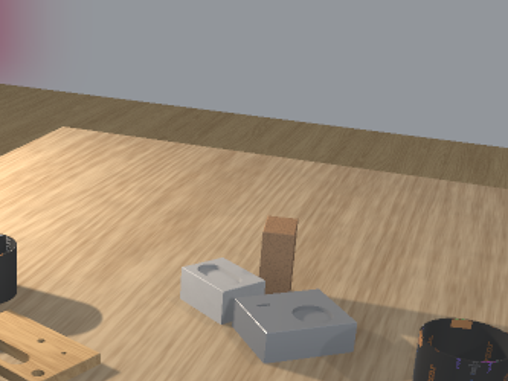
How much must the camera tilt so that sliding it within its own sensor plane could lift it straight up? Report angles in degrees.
18°
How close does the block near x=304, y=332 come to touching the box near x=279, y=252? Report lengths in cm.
2.3 cm
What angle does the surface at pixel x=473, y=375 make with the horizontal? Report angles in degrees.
89°
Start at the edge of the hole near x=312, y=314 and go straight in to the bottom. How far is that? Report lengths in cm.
0.5 cm
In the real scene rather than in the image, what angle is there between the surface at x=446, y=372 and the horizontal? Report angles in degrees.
89°
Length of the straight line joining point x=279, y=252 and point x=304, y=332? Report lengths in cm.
11.5 cm
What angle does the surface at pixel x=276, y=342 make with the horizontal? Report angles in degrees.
90°
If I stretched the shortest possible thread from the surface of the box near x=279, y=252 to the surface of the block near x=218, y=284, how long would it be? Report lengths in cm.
0.5 cm
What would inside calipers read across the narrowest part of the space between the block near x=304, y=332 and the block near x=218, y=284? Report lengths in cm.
0.8 cm
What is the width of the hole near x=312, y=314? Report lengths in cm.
3.9 cm
